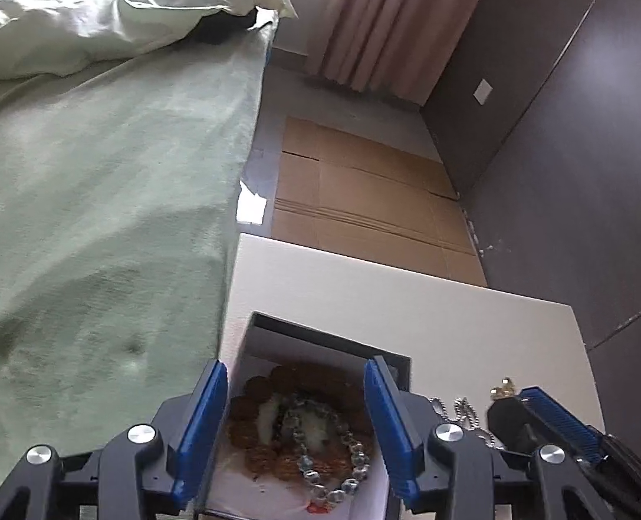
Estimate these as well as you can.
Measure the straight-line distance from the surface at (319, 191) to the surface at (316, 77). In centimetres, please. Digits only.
84.7
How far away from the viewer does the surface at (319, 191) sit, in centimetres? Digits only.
109.6
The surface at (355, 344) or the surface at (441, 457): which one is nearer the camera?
surface at (441, 457)
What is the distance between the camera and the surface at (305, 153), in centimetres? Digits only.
119.0
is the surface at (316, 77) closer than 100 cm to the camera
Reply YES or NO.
NO
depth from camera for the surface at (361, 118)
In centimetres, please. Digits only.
148.0
